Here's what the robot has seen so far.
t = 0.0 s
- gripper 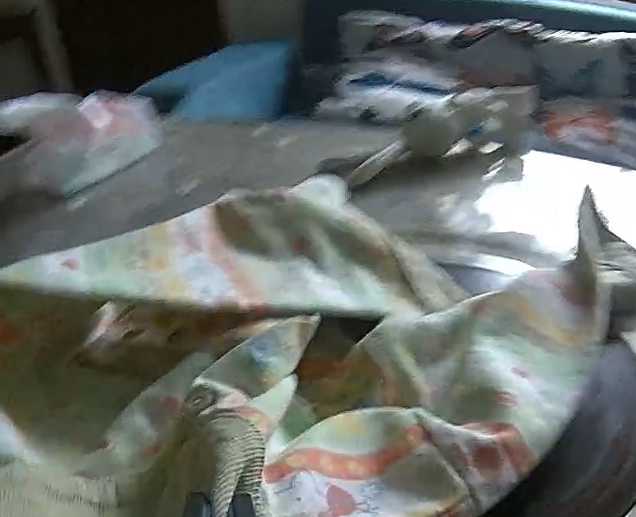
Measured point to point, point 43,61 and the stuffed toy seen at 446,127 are 2.533 m apart.
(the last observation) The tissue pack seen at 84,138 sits 0.553 m from the camera.
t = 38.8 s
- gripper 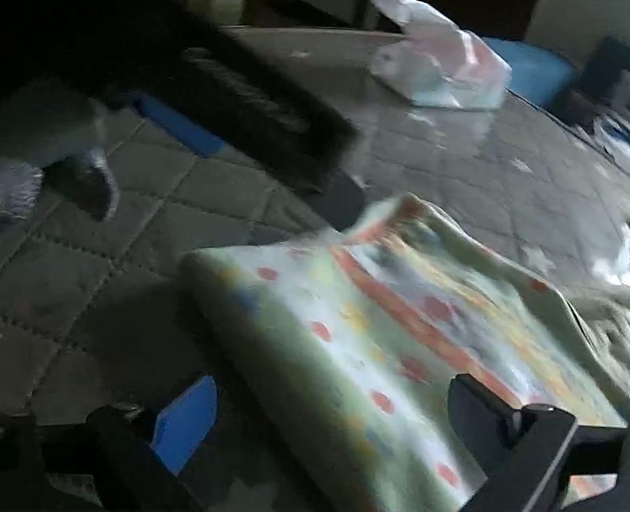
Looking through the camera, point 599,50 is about 1.498 m away.
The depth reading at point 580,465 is 0.075 m.
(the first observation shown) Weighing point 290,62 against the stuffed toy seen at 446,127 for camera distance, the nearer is the stuffed toy seen at 446,127.
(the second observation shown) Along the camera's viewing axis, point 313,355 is 0.180 m out.
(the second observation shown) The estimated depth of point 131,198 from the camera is 0.264 m.
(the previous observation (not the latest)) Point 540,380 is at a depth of 0.265 m.
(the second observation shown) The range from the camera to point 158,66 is 0.123 m.
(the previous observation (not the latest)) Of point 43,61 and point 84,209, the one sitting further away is point 43,61.
